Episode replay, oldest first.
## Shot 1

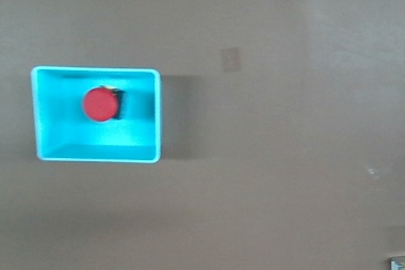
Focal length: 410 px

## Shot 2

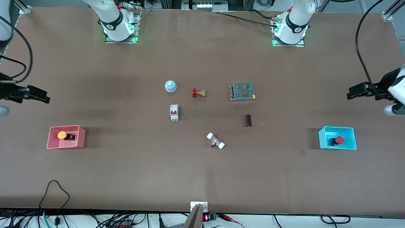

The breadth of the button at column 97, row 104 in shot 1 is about 1.6 in.
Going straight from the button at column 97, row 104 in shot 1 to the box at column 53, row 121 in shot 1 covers 3.4 in.
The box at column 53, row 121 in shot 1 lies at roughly 20.4 in from the camera.
